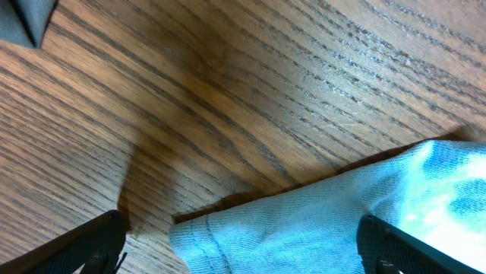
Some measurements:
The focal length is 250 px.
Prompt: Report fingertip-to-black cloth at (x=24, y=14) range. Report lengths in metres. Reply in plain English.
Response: About 0.098 meters.

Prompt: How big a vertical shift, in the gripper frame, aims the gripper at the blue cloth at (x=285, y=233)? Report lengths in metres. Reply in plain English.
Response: It's 0.001 meters down.

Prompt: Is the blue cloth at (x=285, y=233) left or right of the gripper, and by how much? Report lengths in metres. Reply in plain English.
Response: 0.017 meters to the right, approximately.

